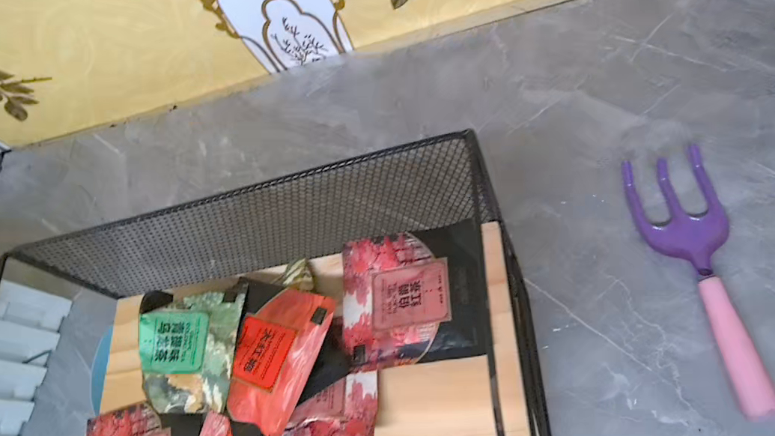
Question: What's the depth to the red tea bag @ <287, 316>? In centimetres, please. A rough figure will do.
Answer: 32 centimetres

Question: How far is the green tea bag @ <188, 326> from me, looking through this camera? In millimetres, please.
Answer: 332 millimetres

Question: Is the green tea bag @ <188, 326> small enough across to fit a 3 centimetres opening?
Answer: nope

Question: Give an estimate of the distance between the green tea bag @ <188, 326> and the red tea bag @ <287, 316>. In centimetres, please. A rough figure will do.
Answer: 7 centimetres

